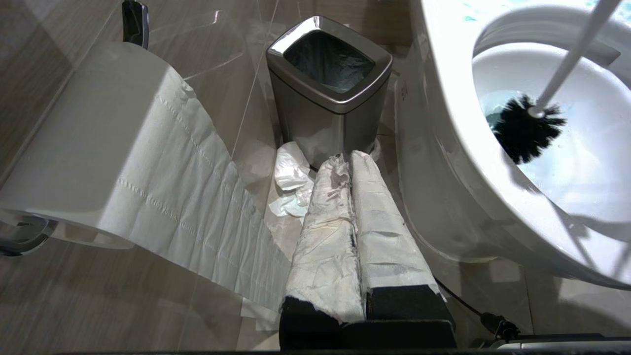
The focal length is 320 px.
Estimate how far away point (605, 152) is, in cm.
51.6
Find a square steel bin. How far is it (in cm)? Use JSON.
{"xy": [329, 93], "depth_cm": 60.1}
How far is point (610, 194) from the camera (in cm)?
48.1
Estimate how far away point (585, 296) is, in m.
0.756
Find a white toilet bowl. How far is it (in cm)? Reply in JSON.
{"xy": [443, 162], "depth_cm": 45.2}
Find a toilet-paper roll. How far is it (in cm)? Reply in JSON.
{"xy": [99, 148], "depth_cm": 16.0}
